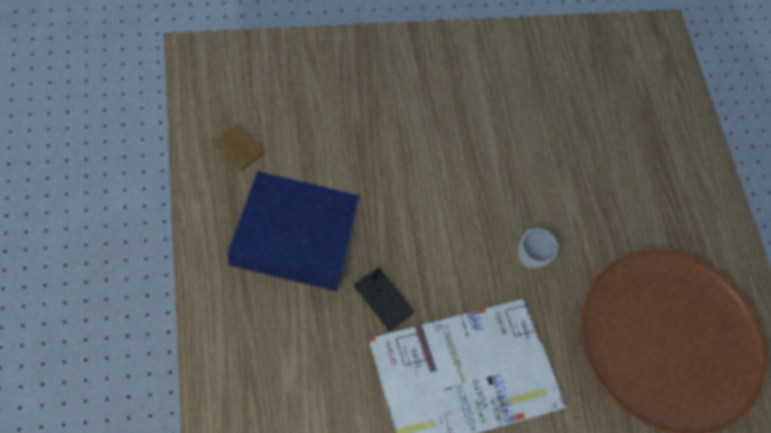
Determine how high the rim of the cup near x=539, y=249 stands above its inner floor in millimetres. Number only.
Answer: 38
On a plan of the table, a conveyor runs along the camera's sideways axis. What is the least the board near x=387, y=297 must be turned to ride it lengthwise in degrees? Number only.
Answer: 51
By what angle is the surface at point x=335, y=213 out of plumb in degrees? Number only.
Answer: 71
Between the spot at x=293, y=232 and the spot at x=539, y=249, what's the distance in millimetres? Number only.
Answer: 320
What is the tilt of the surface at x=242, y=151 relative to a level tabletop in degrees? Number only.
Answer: 0
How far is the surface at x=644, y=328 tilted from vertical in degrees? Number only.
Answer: 90
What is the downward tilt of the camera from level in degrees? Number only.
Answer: 65
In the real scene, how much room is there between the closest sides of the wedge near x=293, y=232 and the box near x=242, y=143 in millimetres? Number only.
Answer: 12
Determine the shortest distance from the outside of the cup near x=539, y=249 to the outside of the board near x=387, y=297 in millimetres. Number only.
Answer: 154
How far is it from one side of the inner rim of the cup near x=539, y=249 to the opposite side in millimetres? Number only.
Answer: 43
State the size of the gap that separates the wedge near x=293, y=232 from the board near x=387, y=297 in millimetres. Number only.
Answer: 18
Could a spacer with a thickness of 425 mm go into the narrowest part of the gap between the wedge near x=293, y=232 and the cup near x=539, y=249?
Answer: no
